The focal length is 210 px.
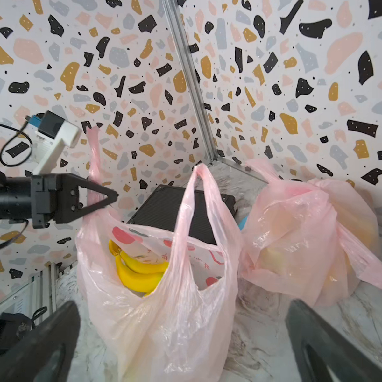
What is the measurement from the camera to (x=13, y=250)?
665mm

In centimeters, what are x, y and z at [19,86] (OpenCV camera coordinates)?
(-45.4, -25.7, 54.7)

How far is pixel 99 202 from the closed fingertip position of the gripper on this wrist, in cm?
26.4

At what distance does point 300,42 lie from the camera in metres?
0.436

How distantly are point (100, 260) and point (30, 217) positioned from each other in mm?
109

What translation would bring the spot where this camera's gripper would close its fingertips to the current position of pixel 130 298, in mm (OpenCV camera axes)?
(-79, 86, 192)

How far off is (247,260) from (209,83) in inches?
21.88

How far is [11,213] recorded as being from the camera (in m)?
0.278

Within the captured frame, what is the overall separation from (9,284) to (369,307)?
0.971 meters

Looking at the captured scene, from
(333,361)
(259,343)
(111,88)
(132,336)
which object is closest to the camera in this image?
(333,361)

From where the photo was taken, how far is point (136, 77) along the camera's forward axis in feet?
2.253

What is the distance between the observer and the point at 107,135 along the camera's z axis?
70.2cm

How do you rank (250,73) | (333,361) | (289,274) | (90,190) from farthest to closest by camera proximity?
(250,73)
(289,274)
(90,190)
(333,361)

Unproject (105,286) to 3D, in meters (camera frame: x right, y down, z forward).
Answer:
(-0.119, 0.124, 0.294)

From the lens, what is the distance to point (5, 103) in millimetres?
543

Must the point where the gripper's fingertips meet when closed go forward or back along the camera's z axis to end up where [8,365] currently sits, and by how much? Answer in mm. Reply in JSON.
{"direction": "back", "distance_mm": 35}

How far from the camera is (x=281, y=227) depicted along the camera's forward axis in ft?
1.267

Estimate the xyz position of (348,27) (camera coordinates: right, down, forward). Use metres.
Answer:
(0.265, -0.256, 0.366)

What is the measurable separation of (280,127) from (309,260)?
1.206 ft

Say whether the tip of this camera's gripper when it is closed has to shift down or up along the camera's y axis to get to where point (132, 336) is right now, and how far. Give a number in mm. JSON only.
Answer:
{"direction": "down", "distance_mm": 127}

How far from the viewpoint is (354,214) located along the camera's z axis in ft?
1.322

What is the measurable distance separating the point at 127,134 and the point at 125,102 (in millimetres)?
97

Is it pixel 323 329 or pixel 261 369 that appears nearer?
pixel 323 329

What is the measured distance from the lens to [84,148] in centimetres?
68.0

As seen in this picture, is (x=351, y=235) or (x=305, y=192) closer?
(x=351, y=235)

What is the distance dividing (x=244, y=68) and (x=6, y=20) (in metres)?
0.597
